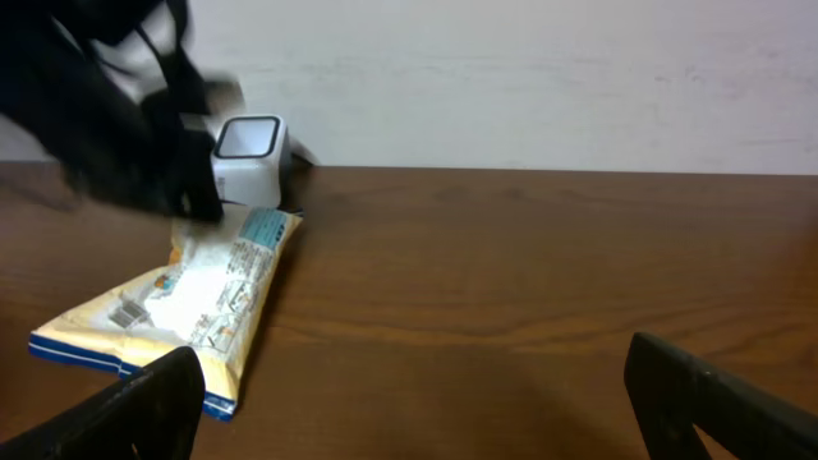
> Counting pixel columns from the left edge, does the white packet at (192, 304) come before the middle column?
yes
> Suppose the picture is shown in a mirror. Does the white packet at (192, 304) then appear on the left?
no
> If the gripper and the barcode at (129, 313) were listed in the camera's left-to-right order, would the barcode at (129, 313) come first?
yes
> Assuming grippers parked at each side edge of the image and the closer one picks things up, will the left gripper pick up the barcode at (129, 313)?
yes
